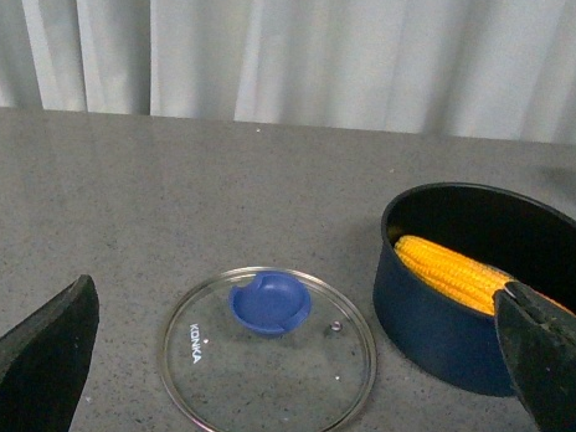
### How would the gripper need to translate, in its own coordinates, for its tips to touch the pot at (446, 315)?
Right 12.6 cm, down 16.8 cm, forward 16.8 cm.

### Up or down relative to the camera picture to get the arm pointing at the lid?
Down.

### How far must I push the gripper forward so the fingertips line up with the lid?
19.0 cm.

